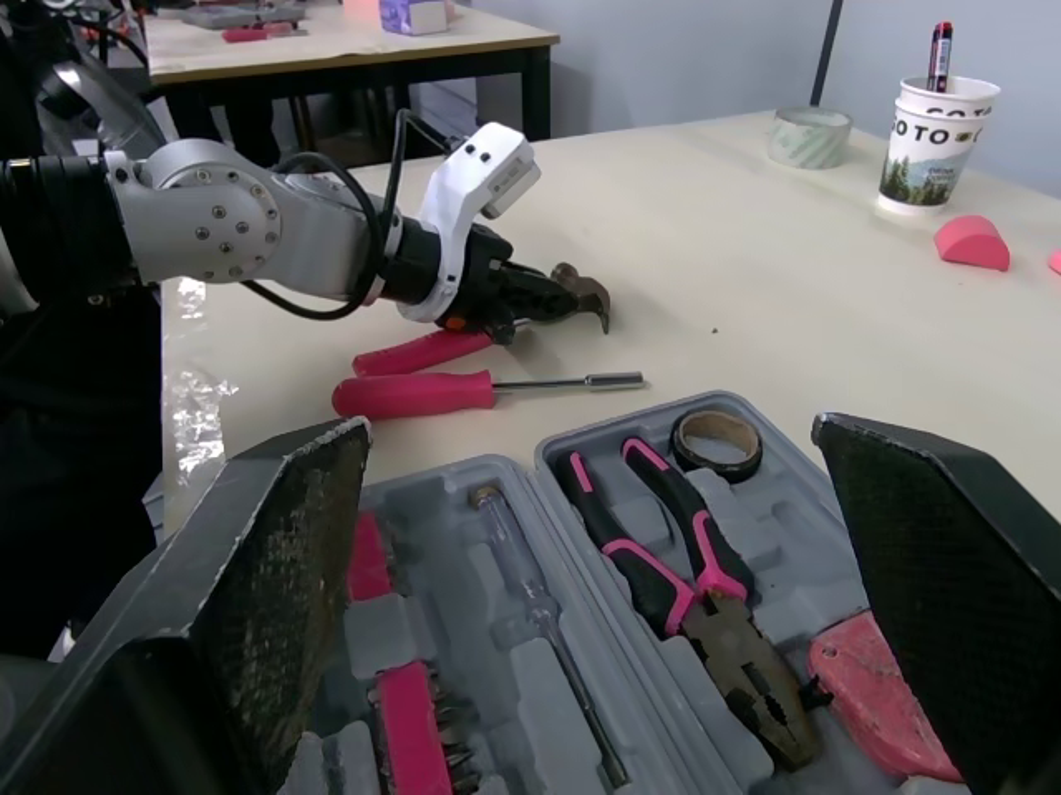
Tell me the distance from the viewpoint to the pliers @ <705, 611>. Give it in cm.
24.6

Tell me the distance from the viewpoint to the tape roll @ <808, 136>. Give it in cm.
65.3

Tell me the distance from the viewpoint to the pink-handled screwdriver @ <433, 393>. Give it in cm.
35.5

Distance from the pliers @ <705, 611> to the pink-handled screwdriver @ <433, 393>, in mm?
183

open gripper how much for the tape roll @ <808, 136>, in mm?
78

